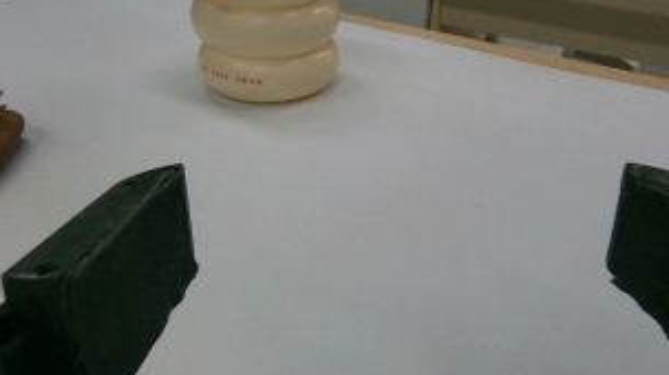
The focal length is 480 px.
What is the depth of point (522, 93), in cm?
35.6
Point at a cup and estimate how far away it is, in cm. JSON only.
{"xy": [261, 16], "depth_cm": 29.5}
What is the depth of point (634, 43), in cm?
129.1
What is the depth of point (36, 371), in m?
0.062
